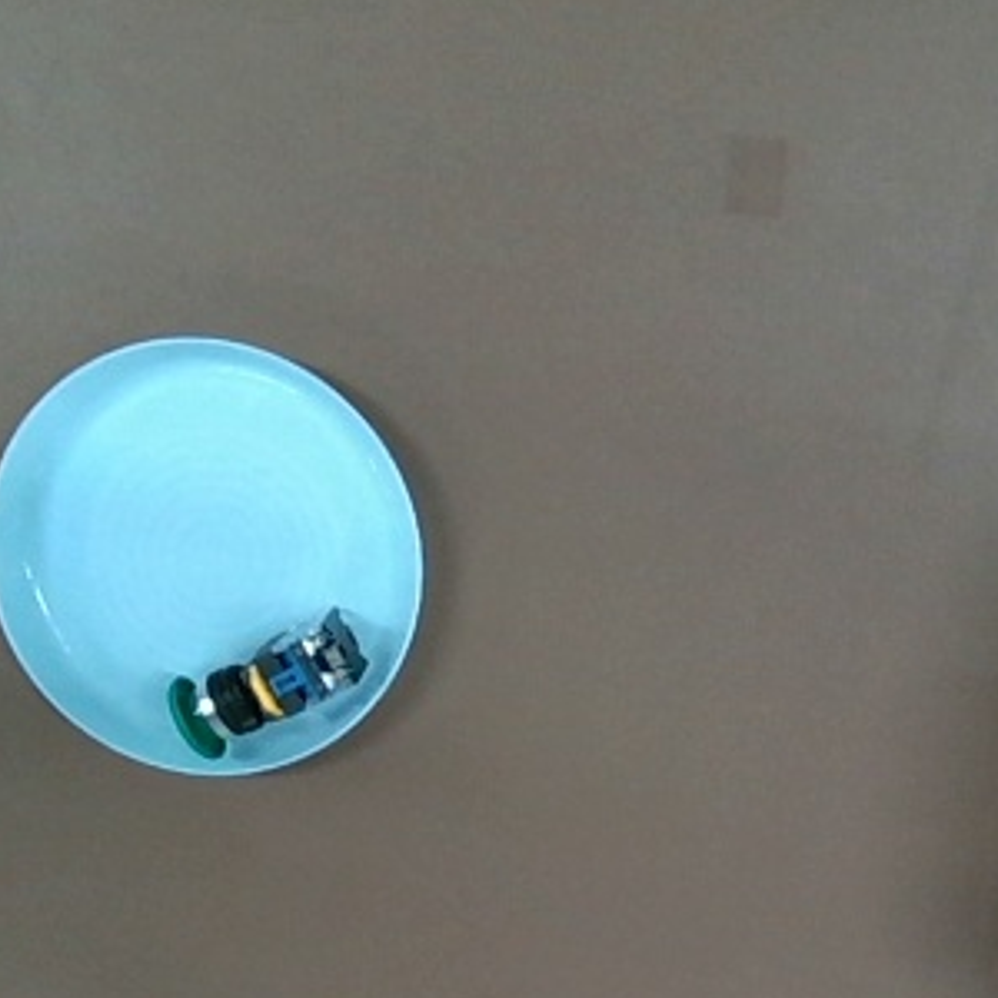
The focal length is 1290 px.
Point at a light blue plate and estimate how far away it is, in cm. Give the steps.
Location: (191, 497)
Edge pixels: (204, 340), (204, 773)
Span in pixels = 773 - 340 = 433 px
Real span ≈ 18.2 cm
Distance from the camera = focal length · real span / span in pixels = 1290 · 18.2 / 433 = 54.2 cm
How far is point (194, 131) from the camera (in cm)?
51.6
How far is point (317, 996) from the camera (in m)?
0.604
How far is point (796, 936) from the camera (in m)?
0.588
